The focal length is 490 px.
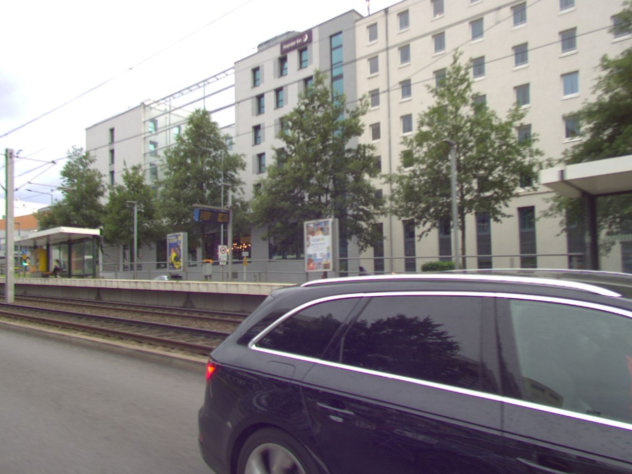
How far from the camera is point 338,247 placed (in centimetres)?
1777

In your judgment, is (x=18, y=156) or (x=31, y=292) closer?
(x=18, y=156)

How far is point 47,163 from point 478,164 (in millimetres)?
23388

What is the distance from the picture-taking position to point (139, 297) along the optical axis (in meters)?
23.4

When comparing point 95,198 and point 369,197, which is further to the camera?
point 95,198

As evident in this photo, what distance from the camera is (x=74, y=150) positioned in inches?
2354

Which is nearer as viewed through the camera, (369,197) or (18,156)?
(18,156)

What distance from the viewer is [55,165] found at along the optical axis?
1034 inches

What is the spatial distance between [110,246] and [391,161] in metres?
39.4

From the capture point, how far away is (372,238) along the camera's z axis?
106 feet

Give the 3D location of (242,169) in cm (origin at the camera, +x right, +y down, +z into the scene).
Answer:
(-672, -597, 4490)

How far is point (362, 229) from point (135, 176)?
29109 mm

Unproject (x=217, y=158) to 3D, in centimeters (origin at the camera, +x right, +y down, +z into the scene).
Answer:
(-878, -678, 4374)

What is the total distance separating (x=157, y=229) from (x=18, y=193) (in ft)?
85.9

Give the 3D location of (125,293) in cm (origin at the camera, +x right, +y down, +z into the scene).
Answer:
(-949, 274, 2436)

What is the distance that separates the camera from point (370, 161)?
35346 mm

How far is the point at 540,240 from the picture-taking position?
31.6 m

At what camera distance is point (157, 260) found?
62027 millimetres

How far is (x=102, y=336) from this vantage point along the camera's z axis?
38.6 feet

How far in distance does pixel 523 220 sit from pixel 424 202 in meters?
8.50

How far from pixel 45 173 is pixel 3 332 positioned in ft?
56.4

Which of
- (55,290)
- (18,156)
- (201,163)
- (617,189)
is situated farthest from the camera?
(201,163)

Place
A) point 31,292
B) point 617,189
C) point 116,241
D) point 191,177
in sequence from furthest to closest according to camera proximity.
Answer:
point 116,241 → point 191,177 → point 31,292 → point 617,189
